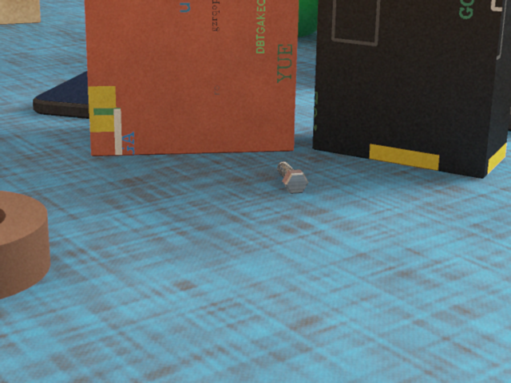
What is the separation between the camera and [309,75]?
2.067 ft

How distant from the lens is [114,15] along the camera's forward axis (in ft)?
1.426

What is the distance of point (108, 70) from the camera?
0.443 metres

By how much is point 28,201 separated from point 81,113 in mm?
181

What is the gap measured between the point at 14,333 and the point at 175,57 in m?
0.192

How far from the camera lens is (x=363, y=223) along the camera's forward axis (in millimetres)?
381

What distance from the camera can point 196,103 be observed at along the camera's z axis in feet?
1.489

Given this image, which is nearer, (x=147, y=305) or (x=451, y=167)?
(x=147, y=305)

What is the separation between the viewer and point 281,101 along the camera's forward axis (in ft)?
1.508

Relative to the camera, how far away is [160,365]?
27.3cm

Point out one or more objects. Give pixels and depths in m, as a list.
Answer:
- bolt (292, 178): 0.409 m

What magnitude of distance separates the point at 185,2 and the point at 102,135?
0.245 ft

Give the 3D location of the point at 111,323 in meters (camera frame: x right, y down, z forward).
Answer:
(-0.045, 0.042, 0.297)

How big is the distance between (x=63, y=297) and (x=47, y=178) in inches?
4.85

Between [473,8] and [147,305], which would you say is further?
[473,8]

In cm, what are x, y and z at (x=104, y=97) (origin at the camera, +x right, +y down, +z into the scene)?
(-7.2, -4.4, 44.7)

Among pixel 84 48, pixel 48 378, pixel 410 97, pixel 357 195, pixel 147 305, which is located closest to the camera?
pixel 48 378

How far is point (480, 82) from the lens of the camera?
422 mm
